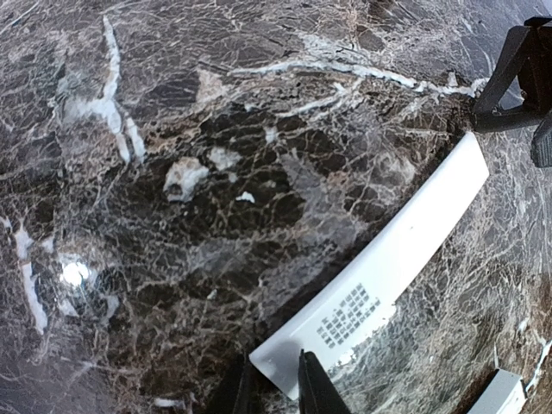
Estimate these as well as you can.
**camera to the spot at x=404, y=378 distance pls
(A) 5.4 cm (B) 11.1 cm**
B

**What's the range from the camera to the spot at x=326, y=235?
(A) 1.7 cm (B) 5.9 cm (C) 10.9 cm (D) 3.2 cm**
C

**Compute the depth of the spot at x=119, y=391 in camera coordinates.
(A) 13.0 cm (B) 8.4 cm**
B

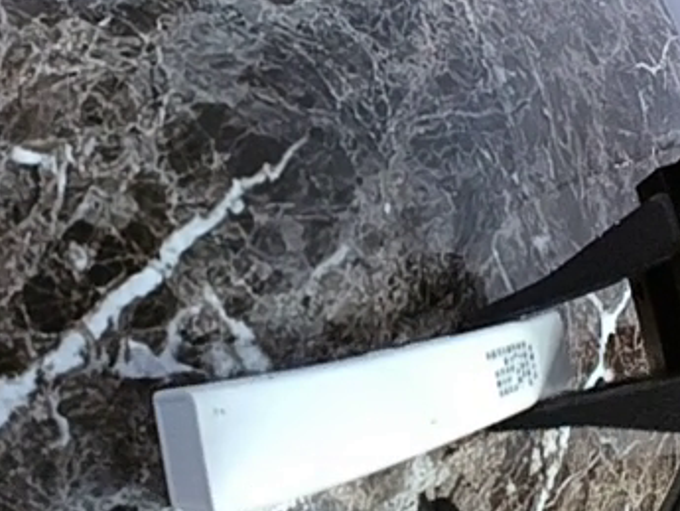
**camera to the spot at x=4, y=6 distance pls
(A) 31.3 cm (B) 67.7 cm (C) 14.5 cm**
C

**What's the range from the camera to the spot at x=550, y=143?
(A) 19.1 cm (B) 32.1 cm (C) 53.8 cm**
B

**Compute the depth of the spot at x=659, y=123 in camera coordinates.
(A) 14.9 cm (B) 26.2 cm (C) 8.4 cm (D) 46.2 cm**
D

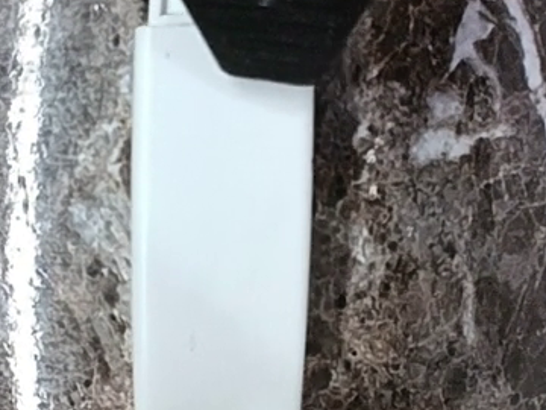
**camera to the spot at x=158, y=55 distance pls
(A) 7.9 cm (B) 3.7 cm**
A

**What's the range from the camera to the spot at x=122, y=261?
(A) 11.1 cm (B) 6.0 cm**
A

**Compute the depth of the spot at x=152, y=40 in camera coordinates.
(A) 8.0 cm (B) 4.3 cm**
A

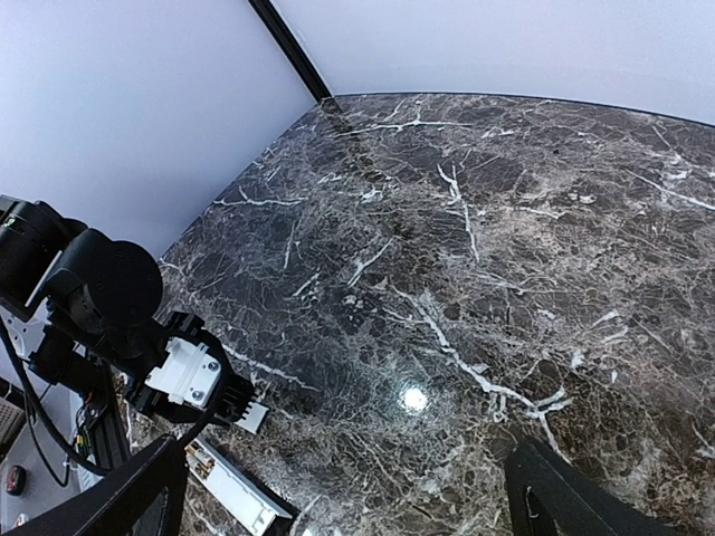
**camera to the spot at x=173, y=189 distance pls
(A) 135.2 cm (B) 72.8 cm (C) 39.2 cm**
B

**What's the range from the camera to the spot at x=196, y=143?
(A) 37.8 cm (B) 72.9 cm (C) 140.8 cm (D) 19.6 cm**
B

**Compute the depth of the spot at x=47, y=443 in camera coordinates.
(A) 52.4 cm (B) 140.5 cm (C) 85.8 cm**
A

